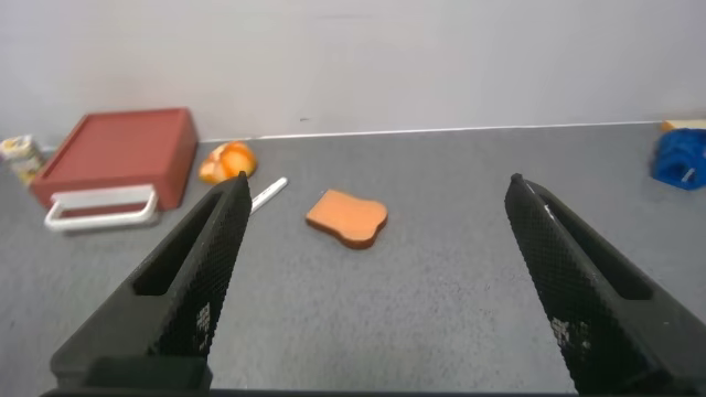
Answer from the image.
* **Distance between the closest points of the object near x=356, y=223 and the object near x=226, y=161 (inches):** 6.1 inches
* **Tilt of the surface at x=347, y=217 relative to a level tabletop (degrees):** 1°
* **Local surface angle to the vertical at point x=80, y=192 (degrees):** 8°
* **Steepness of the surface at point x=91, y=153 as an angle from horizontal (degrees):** 2°
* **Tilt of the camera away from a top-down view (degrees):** 47°
